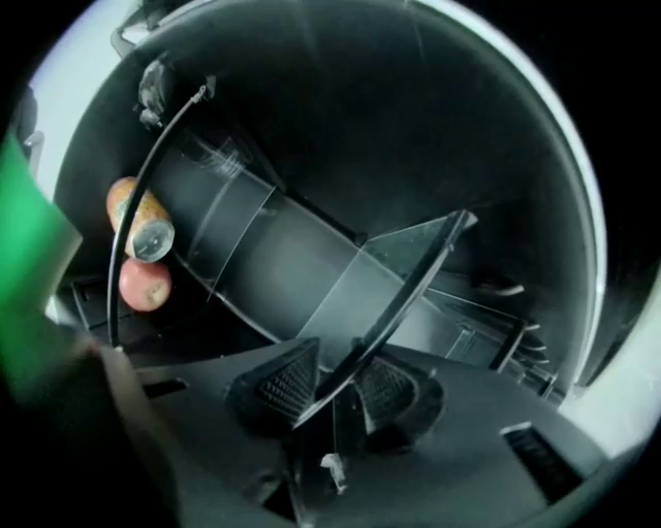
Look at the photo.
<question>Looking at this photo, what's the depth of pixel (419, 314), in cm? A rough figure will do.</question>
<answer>roughly 34cm</answer>
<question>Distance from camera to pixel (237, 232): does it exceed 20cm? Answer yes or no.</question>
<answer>yes</answer>
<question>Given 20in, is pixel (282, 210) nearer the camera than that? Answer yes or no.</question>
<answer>yes</answer>
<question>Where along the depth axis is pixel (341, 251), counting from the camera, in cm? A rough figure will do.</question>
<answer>roughly 32cm</answer>
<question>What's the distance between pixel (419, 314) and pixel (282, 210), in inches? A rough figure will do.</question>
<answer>roughly 15in</answer>
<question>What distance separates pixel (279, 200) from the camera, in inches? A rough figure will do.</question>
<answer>roughly 12in</answer>
